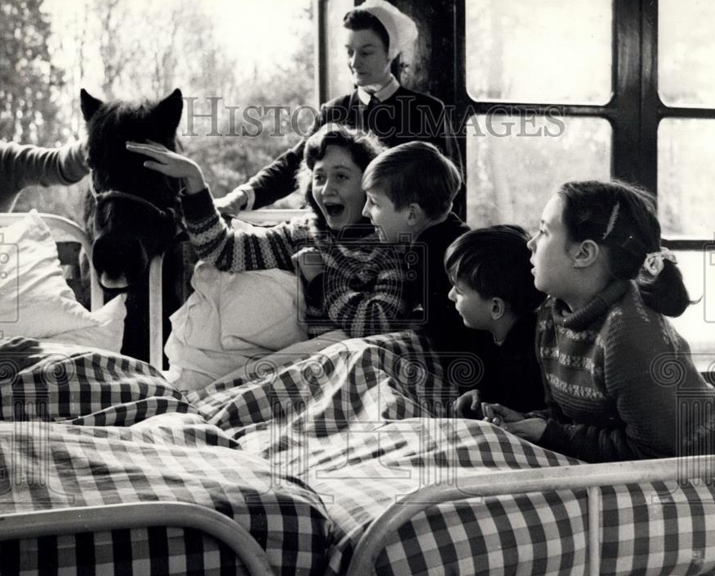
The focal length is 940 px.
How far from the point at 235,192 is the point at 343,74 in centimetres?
31

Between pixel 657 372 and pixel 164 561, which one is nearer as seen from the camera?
pixel 164 561

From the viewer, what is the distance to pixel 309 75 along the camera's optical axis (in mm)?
1814

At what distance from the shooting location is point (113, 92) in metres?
1.79

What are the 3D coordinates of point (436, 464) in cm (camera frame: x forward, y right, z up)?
(159, 13, -30)

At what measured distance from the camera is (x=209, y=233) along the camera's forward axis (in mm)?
1853

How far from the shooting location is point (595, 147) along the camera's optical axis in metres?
1.74

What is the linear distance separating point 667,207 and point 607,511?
1.90 ft

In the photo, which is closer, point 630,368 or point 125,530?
point 125,530

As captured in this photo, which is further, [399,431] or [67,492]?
[399,431]

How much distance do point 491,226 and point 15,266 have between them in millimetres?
907

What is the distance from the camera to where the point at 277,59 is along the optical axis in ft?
5.92

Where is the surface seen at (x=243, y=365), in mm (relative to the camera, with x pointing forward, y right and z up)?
(1848, -224, -152)

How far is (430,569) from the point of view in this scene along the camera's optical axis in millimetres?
1371

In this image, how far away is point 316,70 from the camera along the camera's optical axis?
1.81 metres

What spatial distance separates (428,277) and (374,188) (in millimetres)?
200

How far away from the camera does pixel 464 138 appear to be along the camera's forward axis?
1787 mm

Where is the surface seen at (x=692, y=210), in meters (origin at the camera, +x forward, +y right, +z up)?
(1.72, 0.62, 0.14)

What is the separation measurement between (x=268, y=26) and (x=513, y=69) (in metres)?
0.47

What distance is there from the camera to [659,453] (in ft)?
5.24

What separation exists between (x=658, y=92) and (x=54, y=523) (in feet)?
4.23
